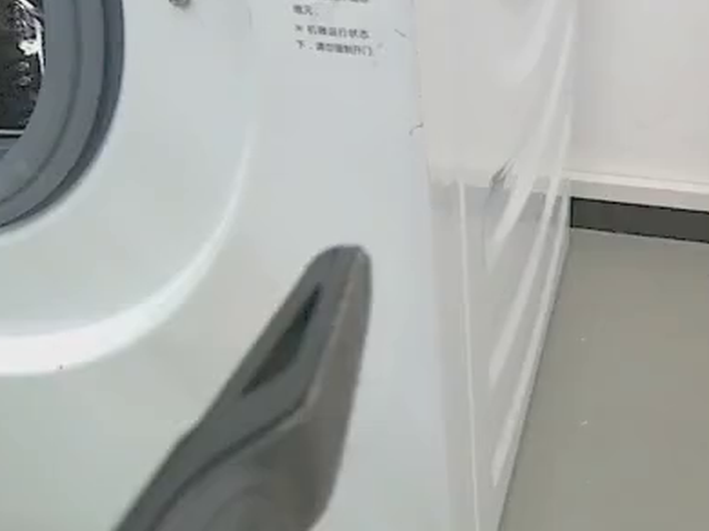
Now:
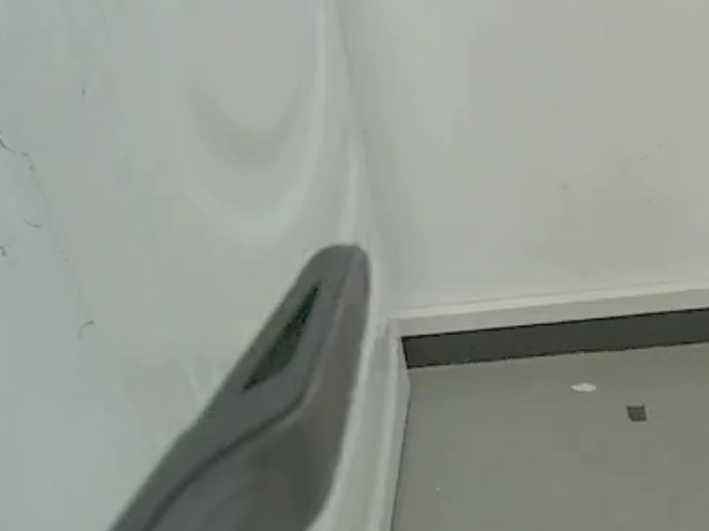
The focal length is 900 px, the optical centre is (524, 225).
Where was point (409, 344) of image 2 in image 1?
[576, 205]
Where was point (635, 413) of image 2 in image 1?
out of view
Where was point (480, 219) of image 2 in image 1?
[670, 99]
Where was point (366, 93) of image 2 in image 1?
out of view
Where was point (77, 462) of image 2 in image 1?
[373, 240]
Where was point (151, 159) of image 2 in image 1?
out of view
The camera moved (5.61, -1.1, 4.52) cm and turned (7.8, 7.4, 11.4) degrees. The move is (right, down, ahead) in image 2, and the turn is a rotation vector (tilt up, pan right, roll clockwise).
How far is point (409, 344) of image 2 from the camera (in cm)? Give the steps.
Same point in image 1: (576, 205)
Lens distortion: small
Without the rotation = (576, 205) rotated by (-7.8, -7.4, -11.4) degrees = (467, 329)
Shift in x = 467 - 409 = 58 px
Pixels from centre = 467 - 524 = -57 px
Depth = (focal length * move right - pixels from centre * move ahead) / shift = (900 * 5.61 - (-57) * 4.52) / 58 = (5049 - (-257.64)) / 58 = 5306.64 / 58 = 91.5 cm
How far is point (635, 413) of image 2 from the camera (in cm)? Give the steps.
Same point in image 1: out of view, so can't triangulate
Estimated depth ≈ 84.9 cm
